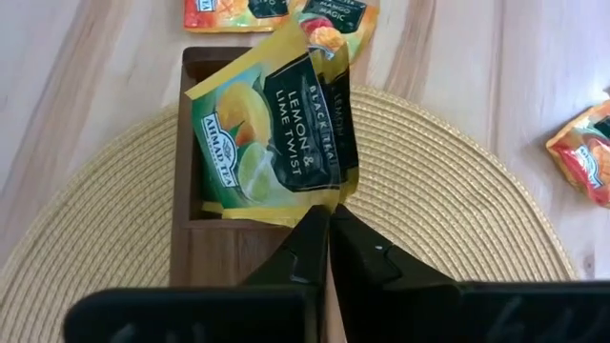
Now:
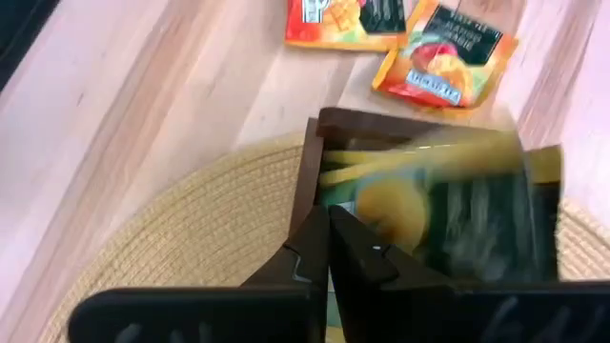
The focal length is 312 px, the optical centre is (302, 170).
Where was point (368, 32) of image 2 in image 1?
[256, 16]
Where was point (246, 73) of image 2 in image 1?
[157, 63]
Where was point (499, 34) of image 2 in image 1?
[364, 5]
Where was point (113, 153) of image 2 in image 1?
[45, 147]
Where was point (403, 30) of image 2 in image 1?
[286, 12]
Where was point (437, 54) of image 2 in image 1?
[316, 28]
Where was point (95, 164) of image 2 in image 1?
[28, 159]
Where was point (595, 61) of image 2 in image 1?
[441, 16]
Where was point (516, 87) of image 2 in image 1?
[384, 43]
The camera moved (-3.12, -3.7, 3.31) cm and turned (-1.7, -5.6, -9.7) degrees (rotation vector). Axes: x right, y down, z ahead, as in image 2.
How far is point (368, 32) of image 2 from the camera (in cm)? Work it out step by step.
Same point in image 1: (256, 16)
Lens distortion: small
Without the rotation = (256, 16) rotated by (1.7, 5.6, 9.7) degrees = (314, 2)
Parallax in x = 314 - 368 = -54 px
Pixels from centre = 314 - 302 = 12 px
Depth = (focal length * move right - pixels from centre * move ahead) / parallax = (312 * (-3.12) - 12 * 3.31) / (-54) = (-973.44 - 39.72) / (-54) = -1013.16 / (-54) = 18.8 cm
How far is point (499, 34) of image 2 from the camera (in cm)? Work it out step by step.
Same point in image 1: (364, 5)
Lens distortion: small
Without the rotation = (364, 5) rotated by (1.7, 5.6, 9.7) degrees = (427, 4)
Parallax in x = 427 - 499 = -72 px
Pixels from centre = 427 - 302 = 125 px
Depth = (focal length * move right - pixels from centre * move ahead) / parallax = (312 * (-3.12) - 125 * 3.31) / (-72) = (-973.44 - 413.75) / (-72) = -1387.19 / (-72) = 19.3 cm
